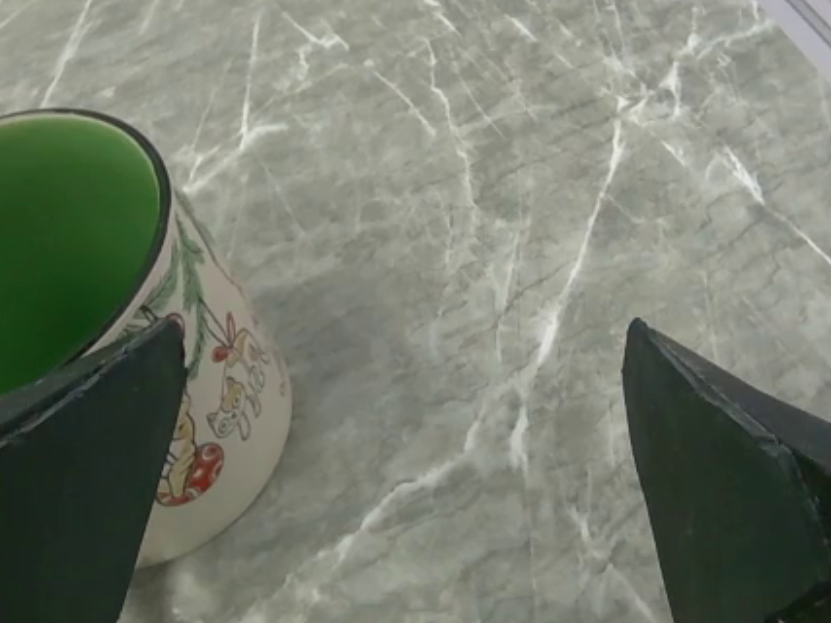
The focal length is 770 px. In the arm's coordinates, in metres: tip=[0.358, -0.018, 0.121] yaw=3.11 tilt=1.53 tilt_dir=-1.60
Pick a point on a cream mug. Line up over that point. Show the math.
Cream mug: at (32, 238)
Where the gripper would land: (472, 531)
Error right in the picture ≈ -0.125 m
Error up in the picture ≈ 0.069 m
Picture right, in the arm's axes = (cos(yaw), sin(yaw)) = (cos(3.11), sin(3.11)) = (-1.000, 0.032)
Picture up, in the arm's axes = (-sin(yaw), cos(yaw)) = (-0.032, -1.000)
Move = error right · picture right + error up · picture up = -0.125 · (-1.000, 0.032) + 0.069 · (-0.032, -1.000) = (0.123, -0.073) m
New position = tip + move = (0.358, -0.018) + (0.123, -0.073) = (0.481, -0.091) m
Distance to move = √(0.123² + (-0.073)²) = 0.143 m
Already lined up (within 0.02 m)? 0.143 ≥ 0.02, so no
